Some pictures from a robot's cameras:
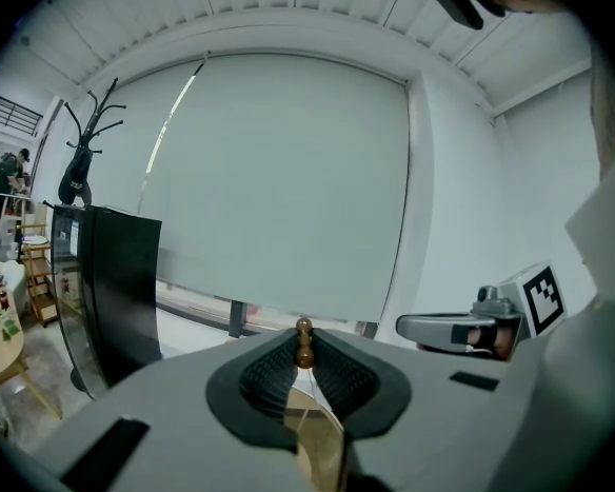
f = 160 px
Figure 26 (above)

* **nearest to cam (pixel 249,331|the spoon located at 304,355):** the spoon located at 304,355
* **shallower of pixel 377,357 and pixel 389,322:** pixel 377,357
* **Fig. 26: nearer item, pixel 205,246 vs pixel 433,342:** pixel 433,342
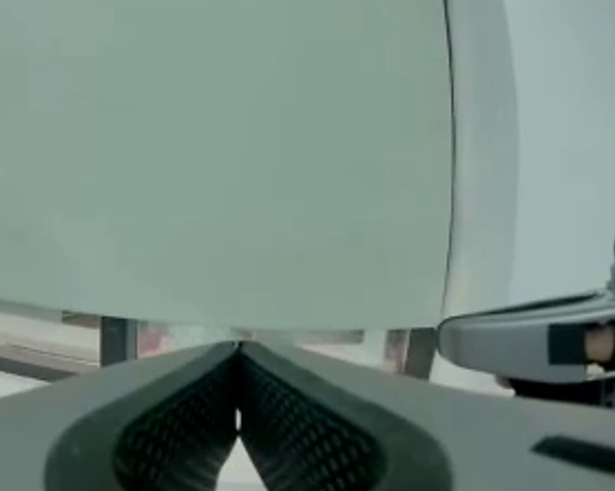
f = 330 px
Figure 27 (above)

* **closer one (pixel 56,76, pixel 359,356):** pixel 56,76
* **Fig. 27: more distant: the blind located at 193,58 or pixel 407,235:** pixel 407,235
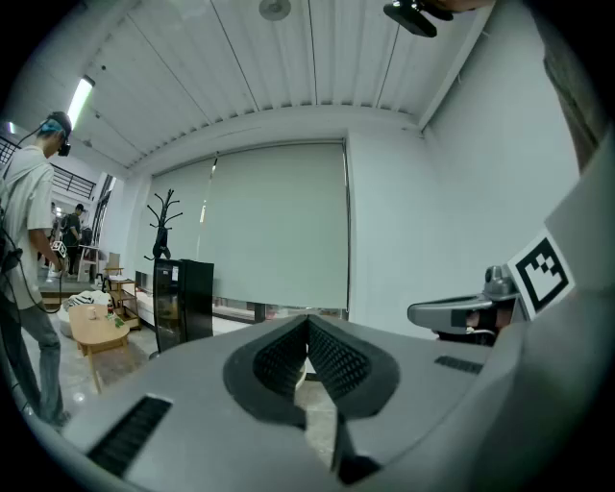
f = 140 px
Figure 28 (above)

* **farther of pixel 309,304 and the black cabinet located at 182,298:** pixel 309,304
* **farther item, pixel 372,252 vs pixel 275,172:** pixel 275,172
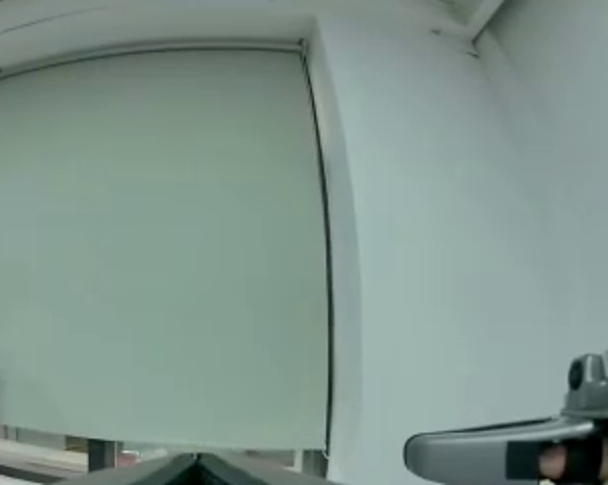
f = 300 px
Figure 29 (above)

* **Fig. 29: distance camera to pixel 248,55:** 60.8 inches
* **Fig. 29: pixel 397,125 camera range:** 52.5 inches
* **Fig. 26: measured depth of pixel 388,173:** 35.2 inches
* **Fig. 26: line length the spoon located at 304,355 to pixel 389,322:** 39.3 inches
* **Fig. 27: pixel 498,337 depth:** 6.1 inches
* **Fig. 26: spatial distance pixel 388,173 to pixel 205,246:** 46.4 inches
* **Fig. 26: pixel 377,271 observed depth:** 35.2 inches
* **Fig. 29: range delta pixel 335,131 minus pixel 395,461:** 17.0 inches
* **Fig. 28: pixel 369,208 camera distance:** 47.8 inches
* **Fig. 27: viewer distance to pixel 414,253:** 36.0 inches
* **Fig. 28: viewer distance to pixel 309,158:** 61.7 inches
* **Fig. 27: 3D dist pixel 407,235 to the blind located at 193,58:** 28.4 inches
